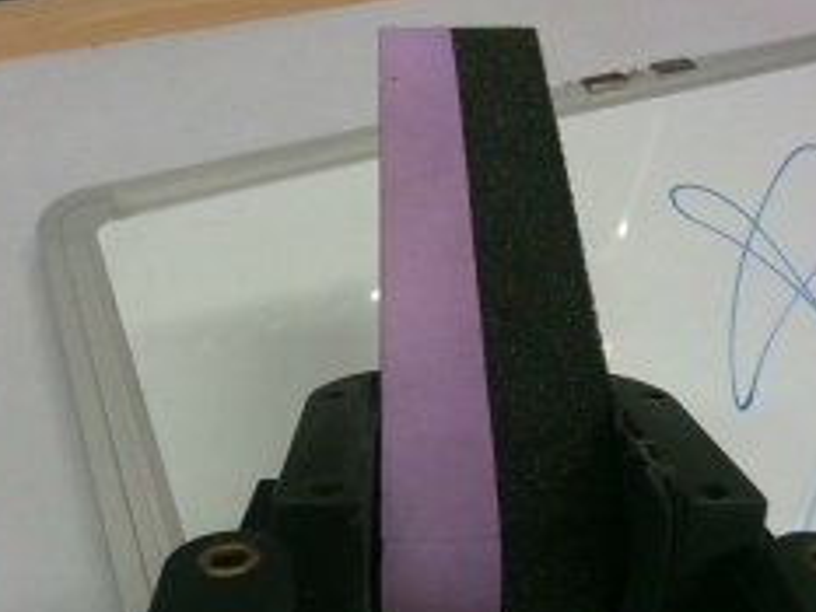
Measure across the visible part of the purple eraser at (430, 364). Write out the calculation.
True size ≈ 1.2 cm
Edge pixels: (384, 365), (486, 364)
Apparent size = √((486 - 384)² + (365 - 364)²) = 102 px
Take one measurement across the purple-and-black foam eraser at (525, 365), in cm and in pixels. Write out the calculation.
True size ≈ 2.7 cm
Edge pixels: (383, 365), (604, 365)
Apparent size = 604 - 383 = 221 px
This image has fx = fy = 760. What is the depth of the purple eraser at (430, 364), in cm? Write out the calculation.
Distance from the camera = focal length × true size / apparent size = 760 × 1.2 / 102 = 8.9 cm
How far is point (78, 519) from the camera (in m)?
0.19
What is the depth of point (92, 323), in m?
0.22
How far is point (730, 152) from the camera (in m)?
0.28
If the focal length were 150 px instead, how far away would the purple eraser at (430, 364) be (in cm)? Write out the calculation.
Distance from the camera = focal length × true size / apparent size = 150 × 1.2 / 102 = 1.8 cm
